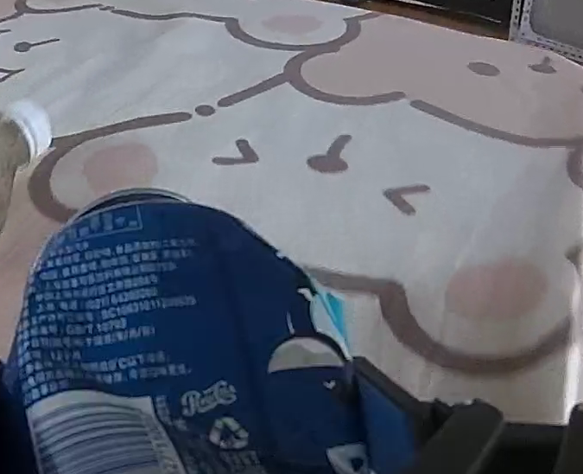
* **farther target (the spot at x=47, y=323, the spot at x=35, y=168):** The spot at x=35, y=168.
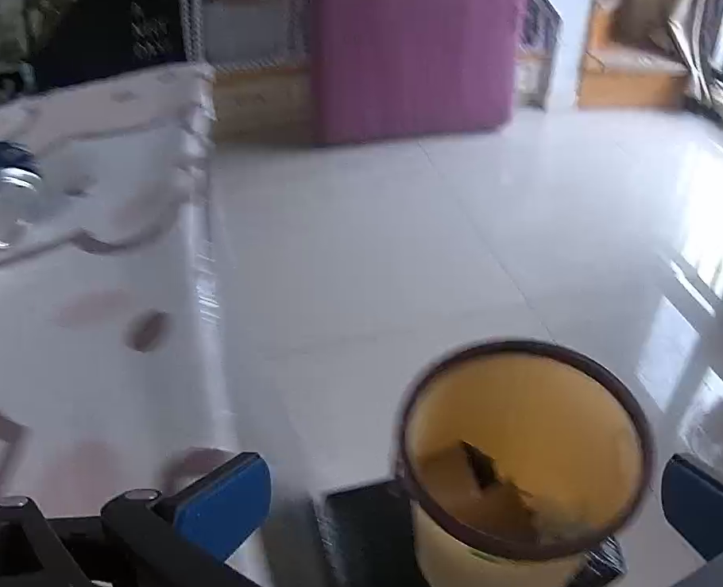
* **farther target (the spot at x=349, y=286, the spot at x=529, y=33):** The spot at x=529, y=33.
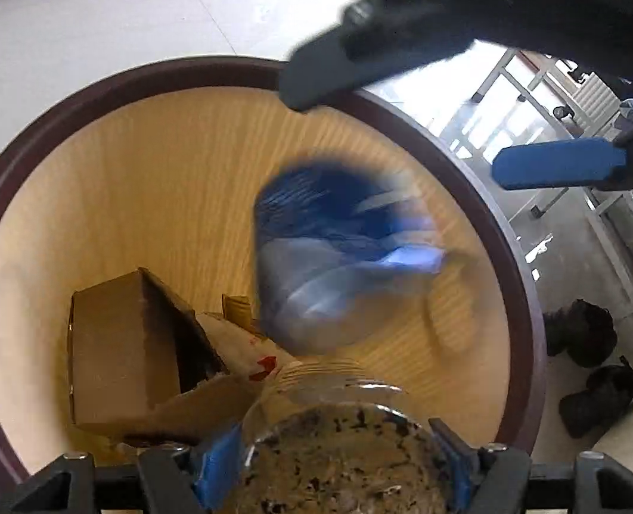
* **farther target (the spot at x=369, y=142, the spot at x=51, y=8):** The spot at x=51, y=8.
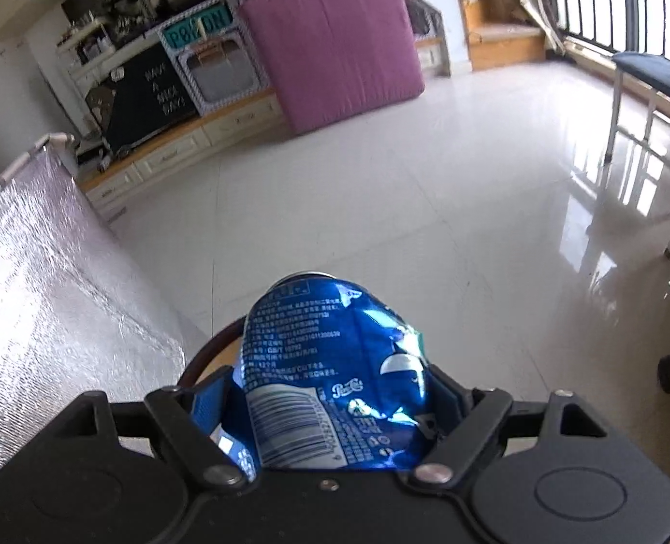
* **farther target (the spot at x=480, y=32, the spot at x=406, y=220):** The spot at x=480, y=32.
